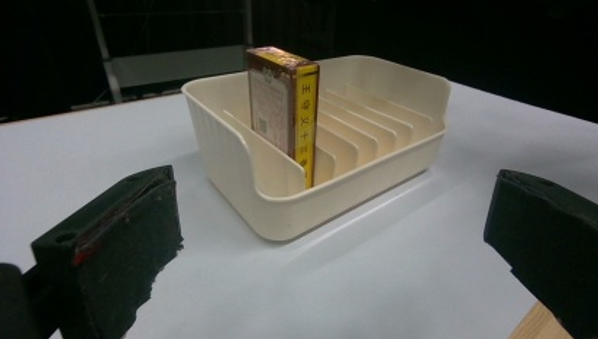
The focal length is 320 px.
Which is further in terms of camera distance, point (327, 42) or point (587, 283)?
point (327, 42)

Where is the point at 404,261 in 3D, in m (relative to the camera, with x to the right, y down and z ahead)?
(0.080, 0.069, 0.236)

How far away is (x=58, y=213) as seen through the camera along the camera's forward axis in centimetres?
26.7

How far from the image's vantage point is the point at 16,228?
25.2 cm

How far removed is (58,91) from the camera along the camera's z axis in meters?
1.414

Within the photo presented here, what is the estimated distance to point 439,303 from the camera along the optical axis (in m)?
0.206

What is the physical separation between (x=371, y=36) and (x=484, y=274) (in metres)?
1.104

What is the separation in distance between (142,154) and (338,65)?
244 millimetres

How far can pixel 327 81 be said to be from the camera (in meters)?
0.367

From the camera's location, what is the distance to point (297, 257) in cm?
23.6

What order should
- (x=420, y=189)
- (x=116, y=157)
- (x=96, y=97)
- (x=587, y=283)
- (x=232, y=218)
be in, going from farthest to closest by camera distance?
(x=96, y=97), (x=116, y=157), (x=420, y=189), (x=232, y=218), (x=587, y=283)

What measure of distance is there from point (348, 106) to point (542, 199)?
0.286 metres

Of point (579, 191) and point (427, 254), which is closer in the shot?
point (427, 254)

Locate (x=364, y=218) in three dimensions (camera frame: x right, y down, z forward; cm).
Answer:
(5.7, 4.2, 27.4)

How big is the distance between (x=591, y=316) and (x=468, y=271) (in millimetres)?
184

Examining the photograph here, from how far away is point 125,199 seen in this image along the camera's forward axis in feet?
0.234

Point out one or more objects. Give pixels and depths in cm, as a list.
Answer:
- box (284, 103): 23.6 cm

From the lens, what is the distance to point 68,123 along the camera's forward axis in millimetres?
406
